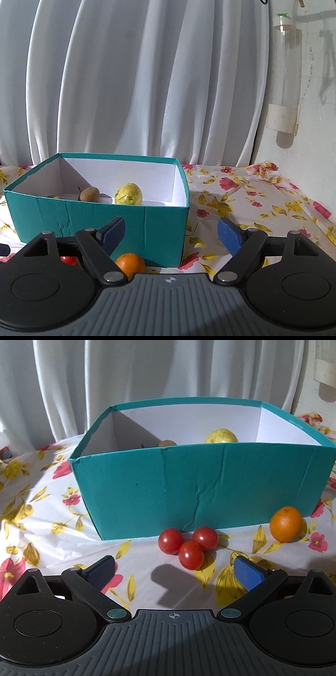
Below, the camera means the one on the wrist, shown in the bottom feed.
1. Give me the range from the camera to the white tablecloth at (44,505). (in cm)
27.0 cm
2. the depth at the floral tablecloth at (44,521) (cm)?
24.3 cm
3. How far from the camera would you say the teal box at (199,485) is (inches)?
6.5 in
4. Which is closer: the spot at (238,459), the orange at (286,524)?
The spot at (238,459)
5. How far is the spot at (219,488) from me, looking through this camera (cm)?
17.0 cm
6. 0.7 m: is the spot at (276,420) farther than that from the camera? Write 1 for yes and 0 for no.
0
